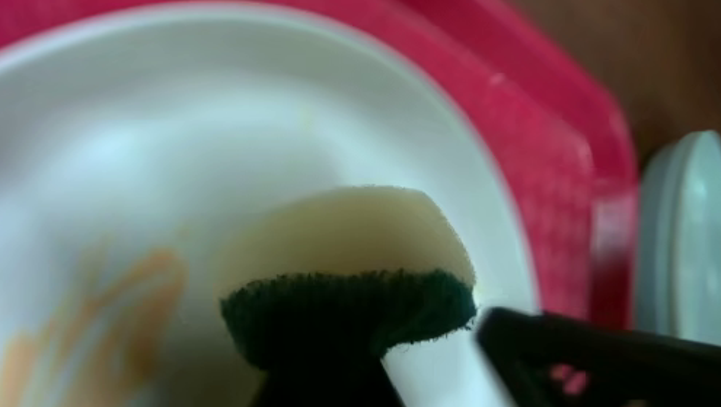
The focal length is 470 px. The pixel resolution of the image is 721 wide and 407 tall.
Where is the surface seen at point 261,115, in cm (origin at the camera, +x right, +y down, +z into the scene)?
(-2.4, -2.1, 11.1)

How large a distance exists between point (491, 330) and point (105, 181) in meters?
0.12

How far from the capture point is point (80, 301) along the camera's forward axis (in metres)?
0.09

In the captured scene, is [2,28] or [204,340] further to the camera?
[204,340]

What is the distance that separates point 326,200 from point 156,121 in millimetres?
48

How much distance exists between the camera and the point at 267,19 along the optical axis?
11.2 centimetres

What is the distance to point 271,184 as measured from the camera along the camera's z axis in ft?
0.37

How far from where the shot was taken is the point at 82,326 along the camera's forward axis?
86 millimetres

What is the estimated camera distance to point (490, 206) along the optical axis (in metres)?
0.18

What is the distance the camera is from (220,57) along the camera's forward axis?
0.338 ft

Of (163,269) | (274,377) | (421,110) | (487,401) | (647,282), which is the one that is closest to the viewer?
(274,377)

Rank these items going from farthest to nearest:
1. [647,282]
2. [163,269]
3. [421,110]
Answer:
[647,282], [421,110], [163,269]

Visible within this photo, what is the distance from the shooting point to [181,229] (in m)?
0.10

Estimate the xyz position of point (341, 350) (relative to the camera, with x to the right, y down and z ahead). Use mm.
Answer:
(-3, 24, 78)

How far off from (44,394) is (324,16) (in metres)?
0.11

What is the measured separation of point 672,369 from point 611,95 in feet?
0.62

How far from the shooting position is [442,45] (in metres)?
0.16

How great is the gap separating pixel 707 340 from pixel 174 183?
15.51 inches

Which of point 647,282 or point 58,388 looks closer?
point 58,388

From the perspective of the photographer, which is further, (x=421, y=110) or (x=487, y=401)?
(x=487, y=401)

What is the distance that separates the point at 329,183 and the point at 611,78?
217 millimetres

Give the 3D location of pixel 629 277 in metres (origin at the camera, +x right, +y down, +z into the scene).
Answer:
(0.132, 0.037, 0.241)

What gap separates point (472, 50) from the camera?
0.17m
